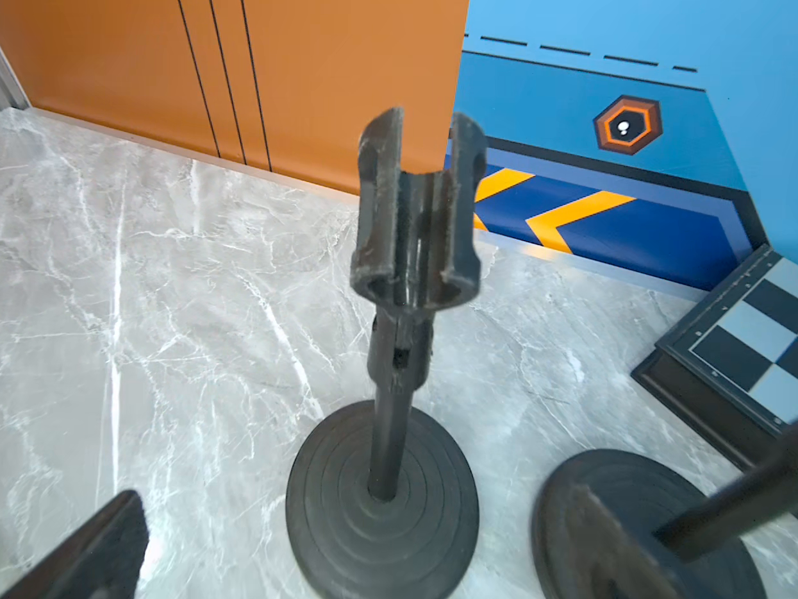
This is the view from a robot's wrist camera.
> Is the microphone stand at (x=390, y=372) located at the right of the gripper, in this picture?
Yes.
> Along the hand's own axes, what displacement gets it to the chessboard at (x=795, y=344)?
Right by 29.0 cm, down by 8.3 cm, forward by 17.6 cm.
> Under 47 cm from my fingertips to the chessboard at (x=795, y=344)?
Yes.
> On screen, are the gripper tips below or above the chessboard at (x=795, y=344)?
Below.
